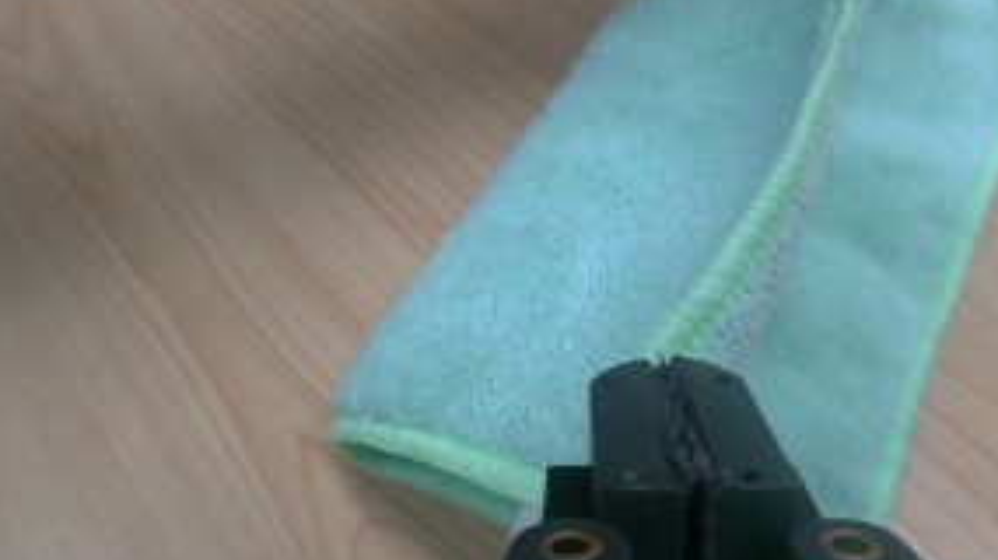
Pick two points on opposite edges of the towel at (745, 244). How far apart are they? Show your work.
Physical size ≈ 13.4 cm
Endpoints: (508, 161), (948, 315)
Size in the image = sqrt((948 - 508)^2 + (315 - 161)^2) = 466 px
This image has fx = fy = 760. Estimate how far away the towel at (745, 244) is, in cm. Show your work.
Distance = focal length * physical size / size in the image = 760 * 13.4 / 466 = 21.9 cm
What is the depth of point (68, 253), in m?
0.231
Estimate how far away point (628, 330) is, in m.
0.200
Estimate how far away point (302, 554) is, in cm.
17.9
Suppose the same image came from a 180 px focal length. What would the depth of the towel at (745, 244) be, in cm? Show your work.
Distance = focal length * physical size / size in the image = 180 * 13.4 / 466 = 5.2 cm
